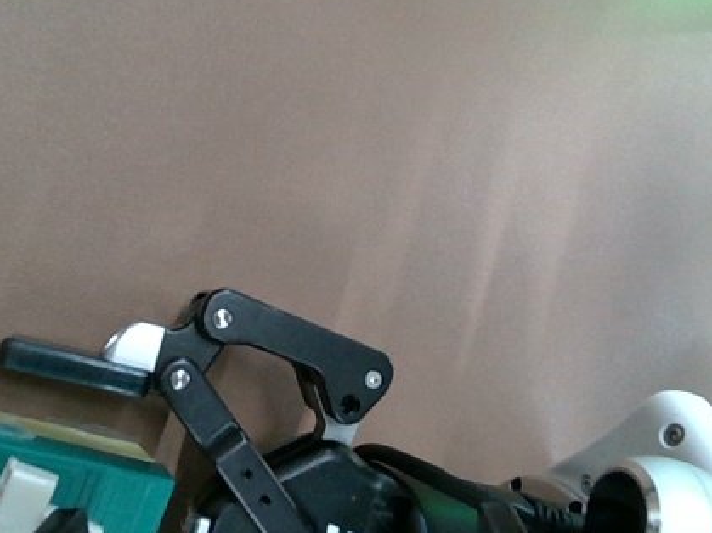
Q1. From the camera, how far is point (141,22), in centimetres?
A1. 19.0

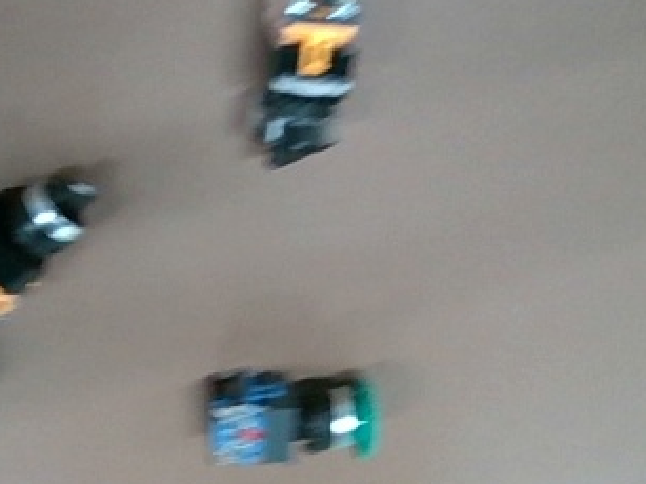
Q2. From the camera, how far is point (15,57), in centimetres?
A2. 30.5

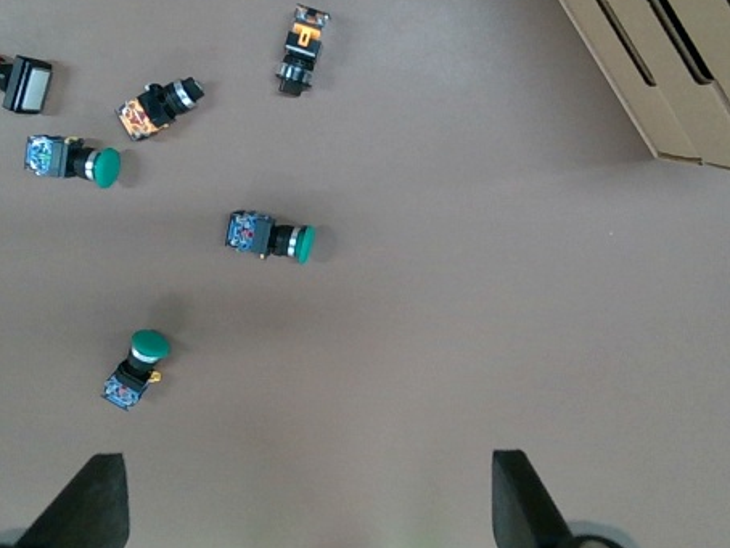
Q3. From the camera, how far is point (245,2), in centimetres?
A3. 55.1

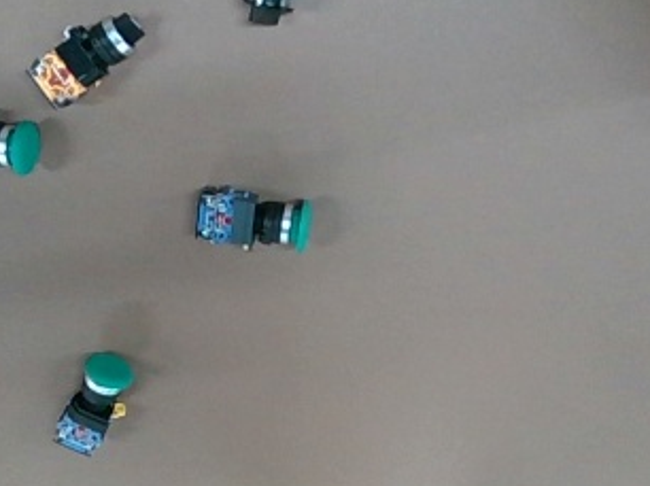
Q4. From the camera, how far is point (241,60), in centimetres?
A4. 56.5

